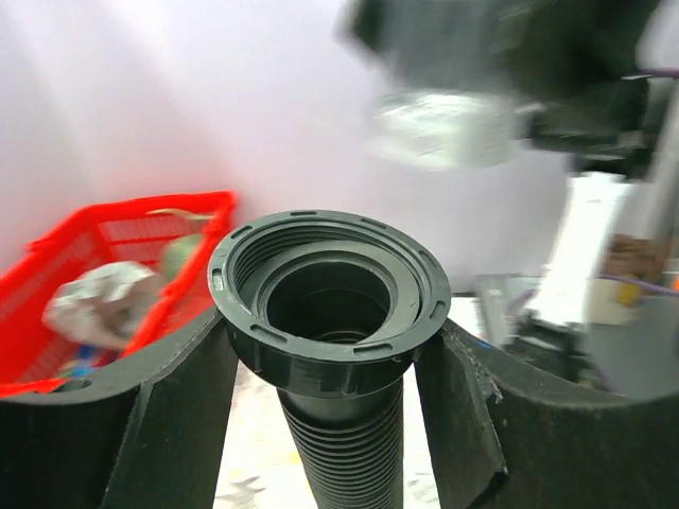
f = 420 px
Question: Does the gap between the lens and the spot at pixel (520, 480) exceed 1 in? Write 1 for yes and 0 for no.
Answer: 1

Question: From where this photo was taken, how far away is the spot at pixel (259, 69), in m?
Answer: 0.652 m

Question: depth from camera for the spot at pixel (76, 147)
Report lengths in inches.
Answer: 30.4 in

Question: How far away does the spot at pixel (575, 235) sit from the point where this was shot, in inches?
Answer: 19.1 in

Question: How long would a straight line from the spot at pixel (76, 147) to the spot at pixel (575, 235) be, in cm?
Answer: 83.5 cm

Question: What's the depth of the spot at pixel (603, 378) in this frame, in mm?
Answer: 595 mm

